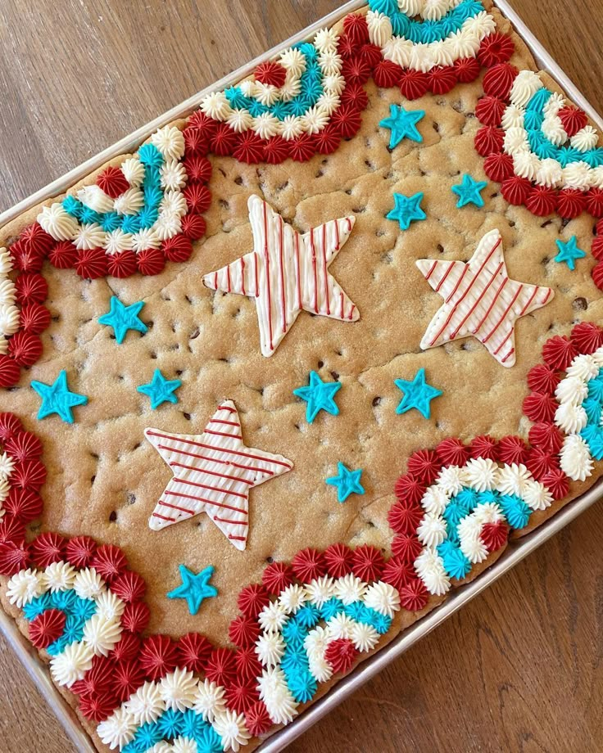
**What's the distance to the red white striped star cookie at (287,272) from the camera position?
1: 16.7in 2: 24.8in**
2

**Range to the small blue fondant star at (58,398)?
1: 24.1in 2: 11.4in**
1

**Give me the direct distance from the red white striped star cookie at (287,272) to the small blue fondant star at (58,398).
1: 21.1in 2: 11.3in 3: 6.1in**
3

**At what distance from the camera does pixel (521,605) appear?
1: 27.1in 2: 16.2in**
1

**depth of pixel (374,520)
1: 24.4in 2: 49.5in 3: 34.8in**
1

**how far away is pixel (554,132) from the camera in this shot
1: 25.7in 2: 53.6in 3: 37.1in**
1

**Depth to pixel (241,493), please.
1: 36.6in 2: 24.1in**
2

